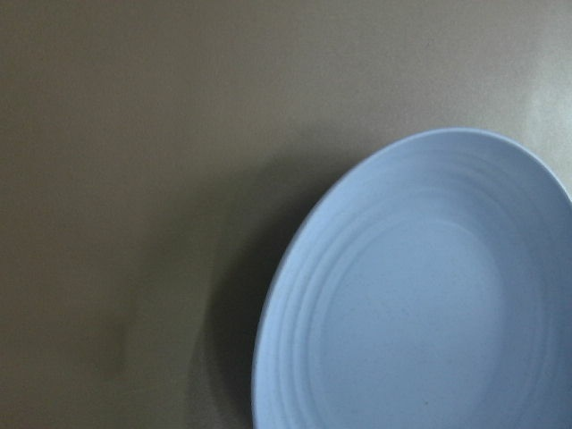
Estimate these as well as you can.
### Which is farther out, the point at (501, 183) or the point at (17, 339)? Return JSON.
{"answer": "point at (501, 183)"}

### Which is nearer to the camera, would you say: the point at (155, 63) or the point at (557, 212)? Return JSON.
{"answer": "point at (155, 63)"}

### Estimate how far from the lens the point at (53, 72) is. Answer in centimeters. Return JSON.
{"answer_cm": 16.4}

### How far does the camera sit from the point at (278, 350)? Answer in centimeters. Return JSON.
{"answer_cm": 19.4}

